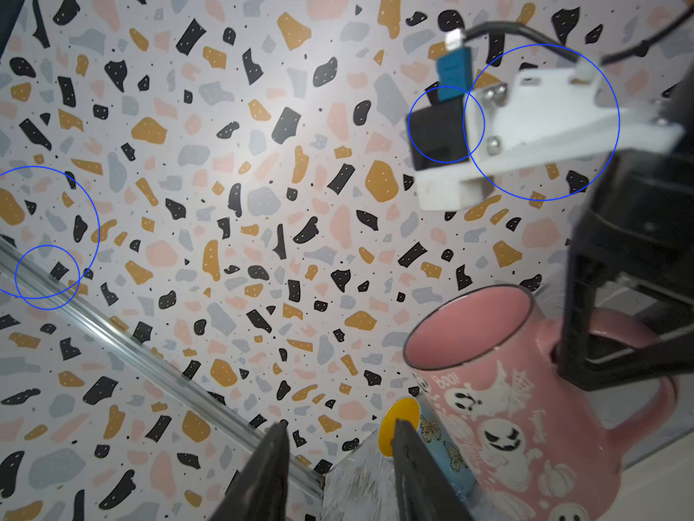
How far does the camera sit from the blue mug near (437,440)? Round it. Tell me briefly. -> Estimated at 37 centimetres.
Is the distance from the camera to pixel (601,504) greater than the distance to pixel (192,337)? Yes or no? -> no
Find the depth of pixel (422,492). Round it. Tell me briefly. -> It's about 6 centimetres away.
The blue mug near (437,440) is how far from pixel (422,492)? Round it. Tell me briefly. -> That's roughly 37 centimetres.
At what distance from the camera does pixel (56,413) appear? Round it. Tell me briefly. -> Somewhere near 47 centimetres.
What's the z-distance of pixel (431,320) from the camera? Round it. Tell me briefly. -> Estimated at 23 centimetres.
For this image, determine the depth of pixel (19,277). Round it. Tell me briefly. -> That's 56 centimetres.
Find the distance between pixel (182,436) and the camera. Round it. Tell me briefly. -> The camera is 57 centimetres from pixel (182,436).
